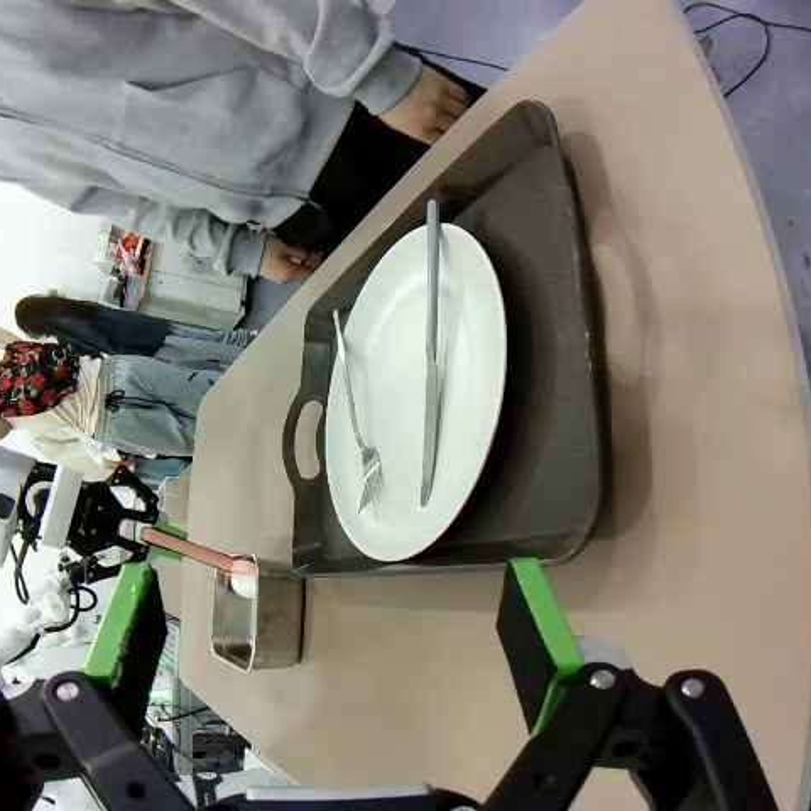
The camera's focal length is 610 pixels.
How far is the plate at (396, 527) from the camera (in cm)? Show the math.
True size ~ 24.9 cm
Edge pixels: (378, 560), (452, 227)
Size in the image = sqrt((452 - 378)**2 + (560 - 227)**2) = 341 px
Distance = focal length * true size / size in the image = 610 * 24.9 / 341 = 44.5 cm
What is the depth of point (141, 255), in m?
4.260
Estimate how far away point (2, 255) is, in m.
4.728
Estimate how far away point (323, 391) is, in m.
0.615
